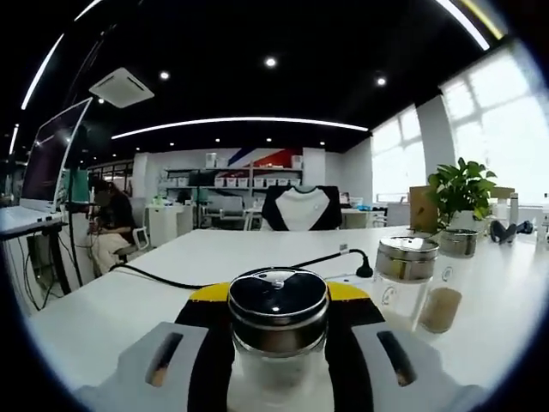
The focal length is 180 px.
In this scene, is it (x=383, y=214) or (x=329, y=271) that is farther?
(x=383, y=214)

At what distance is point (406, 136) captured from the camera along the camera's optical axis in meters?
2.586

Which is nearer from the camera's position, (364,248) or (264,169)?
(364,248)

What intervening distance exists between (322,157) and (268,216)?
4573mm

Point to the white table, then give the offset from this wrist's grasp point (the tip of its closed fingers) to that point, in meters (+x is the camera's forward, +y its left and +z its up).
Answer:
[214,257], offset (0.316, 0.171, -0.092)

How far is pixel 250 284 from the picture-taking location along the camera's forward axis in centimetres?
8.2

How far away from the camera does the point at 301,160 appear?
510.4cm

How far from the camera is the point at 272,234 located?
2.670 ft

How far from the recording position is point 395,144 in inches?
117.20

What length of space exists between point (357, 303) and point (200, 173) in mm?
3822

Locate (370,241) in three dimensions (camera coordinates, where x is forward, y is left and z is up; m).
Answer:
(0.651, -0.361, -0.152)

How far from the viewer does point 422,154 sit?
7.289 ft

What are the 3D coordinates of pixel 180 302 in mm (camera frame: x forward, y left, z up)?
(209, 149, -147)

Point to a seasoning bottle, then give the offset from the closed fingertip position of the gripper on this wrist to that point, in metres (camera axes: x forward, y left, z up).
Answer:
(277, 330), offset (-0.062, -0.001, -0.003)

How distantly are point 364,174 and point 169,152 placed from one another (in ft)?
19.339

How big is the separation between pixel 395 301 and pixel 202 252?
0.492 meters

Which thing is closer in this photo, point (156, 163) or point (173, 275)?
point (173, 275)

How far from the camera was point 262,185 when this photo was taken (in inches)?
196.74

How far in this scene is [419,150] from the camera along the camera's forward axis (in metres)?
2.293
